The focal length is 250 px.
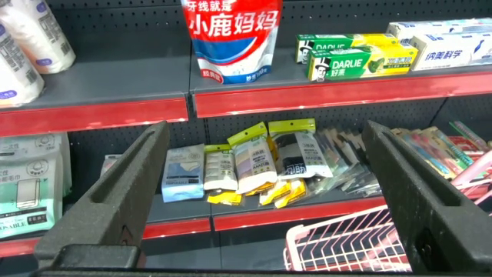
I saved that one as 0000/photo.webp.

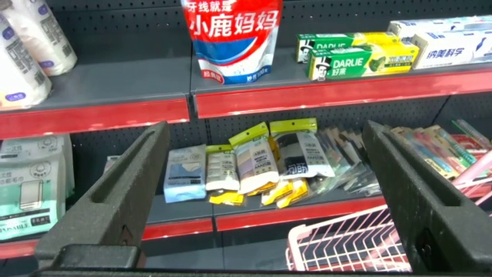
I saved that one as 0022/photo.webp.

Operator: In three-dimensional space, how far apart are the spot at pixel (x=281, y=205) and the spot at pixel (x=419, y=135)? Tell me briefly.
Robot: 58.1 cm or so.
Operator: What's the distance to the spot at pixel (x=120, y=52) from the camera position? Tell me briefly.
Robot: Roughly 53.5 cm from the viewpoint.
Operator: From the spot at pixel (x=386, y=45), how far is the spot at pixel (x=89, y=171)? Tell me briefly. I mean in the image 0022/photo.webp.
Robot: About 87.2 cm.
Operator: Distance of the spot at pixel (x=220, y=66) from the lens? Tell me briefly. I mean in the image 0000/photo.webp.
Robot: The depth is 40.0 cm.
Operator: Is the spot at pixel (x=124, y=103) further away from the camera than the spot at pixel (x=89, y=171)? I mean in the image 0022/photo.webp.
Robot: No.
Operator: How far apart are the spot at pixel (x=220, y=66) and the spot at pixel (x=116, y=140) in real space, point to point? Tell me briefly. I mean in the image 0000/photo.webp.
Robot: approx 59.5 cm
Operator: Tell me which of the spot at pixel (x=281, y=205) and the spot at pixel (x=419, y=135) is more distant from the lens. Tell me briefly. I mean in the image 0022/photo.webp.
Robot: The spot at pixel (x=419, y=135) lies farther out.
